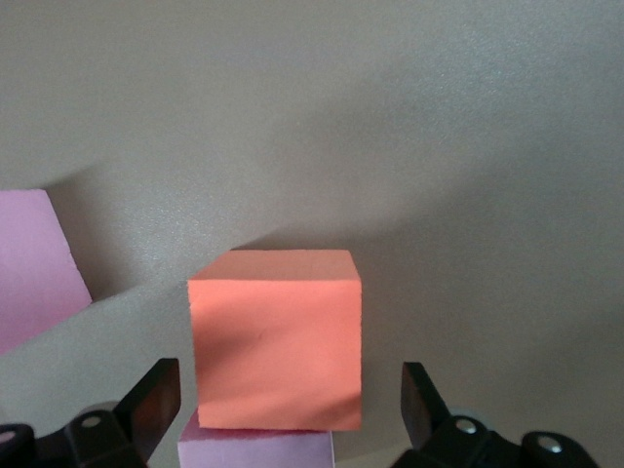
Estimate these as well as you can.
Operator: Work out how far left or right the pink block at [44, 292] is from the claw. Answer in centimeters. No need to be exact.
Robot: 11 cm left
Operator: From where the fingers are now, what move reaches the orange block at [276, 314]? Give all three directions. Answer in centimeters. No need to be exact.
Robot: 0 cm left / 4 cm up / 2 cm back
Operator: In the wrist image, what vertical offset does the pink block at [44, 292] have from the end effector's pointing axis (centimeters)? No need to be exact.
Robot: 4 cm up
